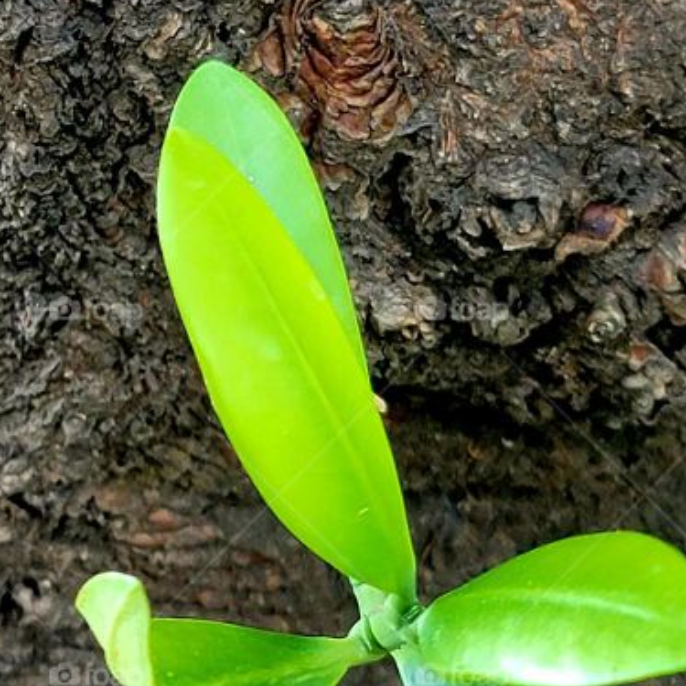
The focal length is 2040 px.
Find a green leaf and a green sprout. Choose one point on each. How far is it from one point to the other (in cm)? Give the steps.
Green leaf: at (278, 366), depth ≈ 23.9 cm
Green sprout: at (363, 531), depth ≈ 24.9 cm
Gap across the image ≈ 2.3 cm
Depth gap = 24.9 - 23.9 = 1.0 cm
Distance = √(gap across the image² + depth gap²) = √(2.3² + 1.0²) = 2.5 cm
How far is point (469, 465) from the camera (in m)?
0.298
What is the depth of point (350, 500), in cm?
24.7
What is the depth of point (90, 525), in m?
0.296
